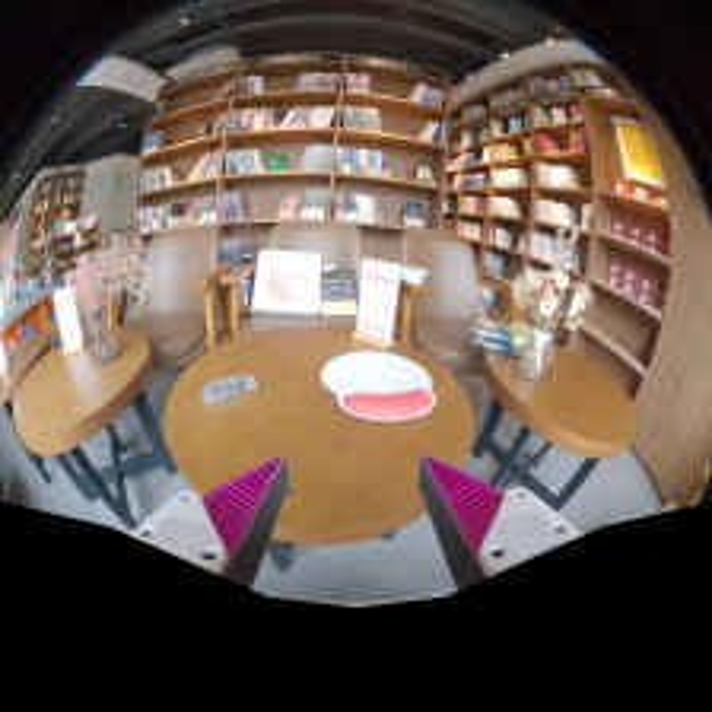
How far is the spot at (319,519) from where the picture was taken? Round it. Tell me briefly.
Close to 29 centimetres.

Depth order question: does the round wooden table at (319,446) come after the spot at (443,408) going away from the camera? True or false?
False

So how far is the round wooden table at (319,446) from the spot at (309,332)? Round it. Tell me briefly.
approx 43 centimetres

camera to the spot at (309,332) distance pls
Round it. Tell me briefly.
Approximately 78 centimetres.

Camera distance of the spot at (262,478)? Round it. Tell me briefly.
About 12 centimetres from the camera.

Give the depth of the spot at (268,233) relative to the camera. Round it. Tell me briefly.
Somewhere near 213 centimetres.

